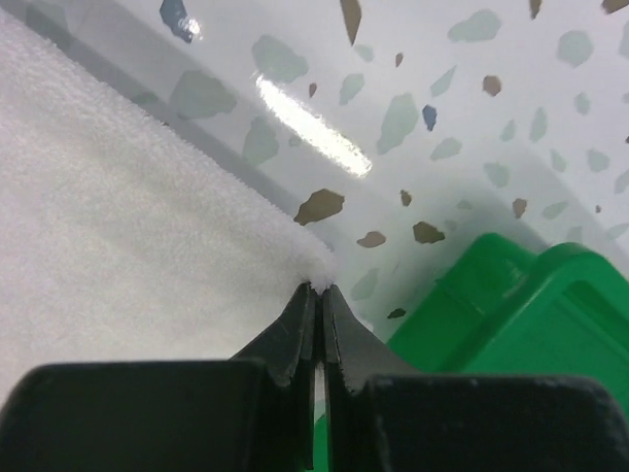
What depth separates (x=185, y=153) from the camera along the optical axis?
135 mm

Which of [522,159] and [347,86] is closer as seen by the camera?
[347,86]

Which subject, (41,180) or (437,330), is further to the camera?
(437,330)

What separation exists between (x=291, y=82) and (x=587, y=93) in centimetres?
14.4

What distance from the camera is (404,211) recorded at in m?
0.195

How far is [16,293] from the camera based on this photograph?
6.05 inches

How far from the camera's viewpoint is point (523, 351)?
24.9cm

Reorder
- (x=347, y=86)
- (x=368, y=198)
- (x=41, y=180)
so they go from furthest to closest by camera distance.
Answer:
(x=368, y=198) > (x=347, y=86) > (x=41, y=180)

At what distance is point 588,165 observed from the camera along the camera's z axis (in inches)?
8.17

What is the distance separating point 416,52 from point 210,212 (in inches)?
4.20

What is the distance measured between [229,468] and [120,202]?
130mm

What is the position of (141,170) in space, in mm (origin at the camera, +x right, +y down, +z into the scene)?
(-58, -22, 136)

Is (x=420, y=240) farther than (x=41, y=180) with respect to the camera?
Yes

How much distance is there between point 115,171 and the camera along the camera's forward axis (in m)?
0.137

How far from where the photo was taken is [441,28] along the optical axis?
0.544 ft

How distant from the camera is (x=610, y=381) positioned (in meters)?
0.282

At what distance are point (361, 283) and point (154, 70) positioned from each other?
0.131m

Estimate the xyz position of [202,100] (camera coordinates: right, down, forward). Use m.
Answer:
(-0.043, -0.052, 0.158)

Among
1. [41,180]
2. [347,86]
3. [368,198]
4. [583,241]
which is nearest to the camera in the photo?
[41,180]

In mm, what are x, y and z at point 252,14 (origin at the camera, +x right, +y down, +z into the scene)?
(-23, -81, 150)

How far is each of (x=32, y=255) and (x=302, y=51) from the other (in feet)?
0.414

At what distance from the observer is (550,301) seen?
0.152 meters

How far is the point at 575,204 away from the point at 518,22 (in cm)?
10.3
